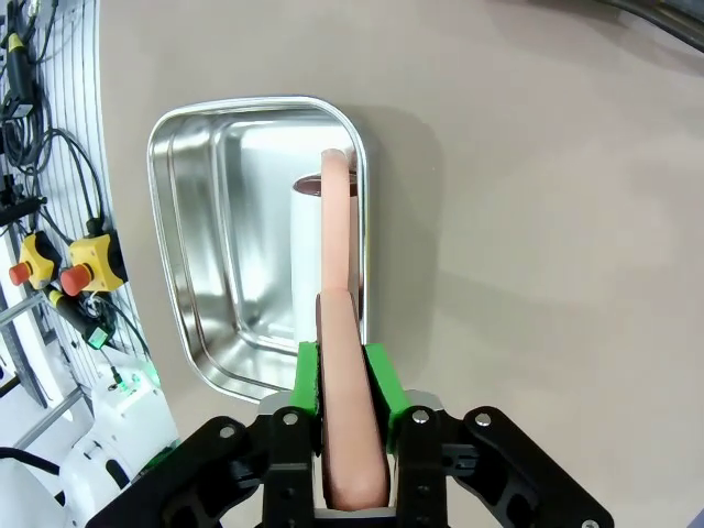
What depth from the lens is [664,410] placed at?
213 millimetres

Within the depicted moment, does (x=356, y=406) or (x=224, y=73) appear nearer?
(x=356, y=406)

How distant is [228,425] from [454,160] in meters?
0.17

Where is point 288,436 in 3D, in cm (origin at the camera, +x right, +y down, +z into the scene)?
(-1.8, 4.5, 10.3)

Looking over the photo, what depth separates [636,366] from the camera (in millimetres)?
210

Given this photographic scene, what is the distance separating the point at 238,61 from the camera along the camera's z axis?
0.22 meters

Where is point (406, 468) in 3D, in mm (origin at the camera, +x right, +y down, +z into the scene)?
(13, 49, 90)

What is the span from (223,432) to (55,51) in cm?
66.5

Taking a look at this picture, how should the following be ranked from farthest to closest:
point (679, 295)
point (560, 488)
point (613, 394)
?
point (613, 394) > point (679, 295) > point (560, 488)

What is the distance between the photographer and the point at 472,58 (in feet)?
0.58

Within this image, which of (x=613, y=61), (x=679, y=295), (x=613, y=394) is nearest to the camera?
(x=613, y=61)

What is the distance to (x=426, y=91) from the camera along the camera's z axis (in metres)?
0.19

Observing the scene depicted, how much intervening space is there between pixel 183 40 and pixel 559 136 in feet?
0.79

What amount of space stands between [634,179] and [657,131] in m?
0.03

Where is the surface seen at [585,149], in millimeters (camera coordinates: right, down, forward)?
(121, -63, 177)

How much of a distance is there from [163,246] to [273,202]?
74 mm

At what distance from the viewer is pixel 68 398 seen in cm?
77.8

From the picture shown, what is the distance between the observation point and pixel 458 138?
19.8 cm

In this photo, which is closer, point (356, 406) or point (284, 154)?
point (356, 406)

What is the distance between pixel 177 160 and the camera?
0.21 meters

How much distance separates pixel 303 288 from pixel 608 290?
17.6cm

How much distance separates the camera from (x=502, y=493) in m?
0.10

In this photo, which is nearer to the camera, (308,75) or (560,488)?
(560,488)
